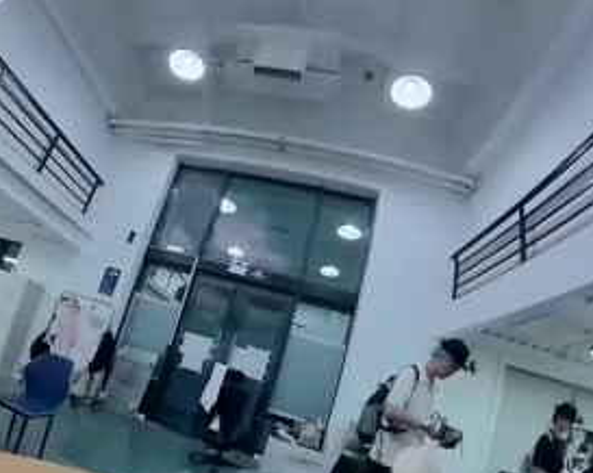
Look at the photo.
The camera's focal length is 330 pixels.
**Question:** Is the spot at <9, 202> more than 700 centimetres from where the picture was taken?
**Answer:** Nope

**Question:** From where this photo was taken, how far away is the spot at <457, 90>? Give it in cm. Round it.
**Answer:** About 448 centimetres

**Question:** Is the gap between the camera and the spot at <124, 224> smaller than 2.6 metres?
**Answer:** Nope

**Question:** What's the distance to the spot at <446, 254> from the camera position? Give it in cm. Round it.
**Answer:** About 486 centimetres

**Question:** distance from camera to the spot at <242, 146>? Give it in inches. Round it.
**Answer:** About 206 inches

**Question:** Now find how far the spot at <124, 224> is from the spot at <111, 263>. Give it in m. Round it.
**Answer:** About 0.67 metres

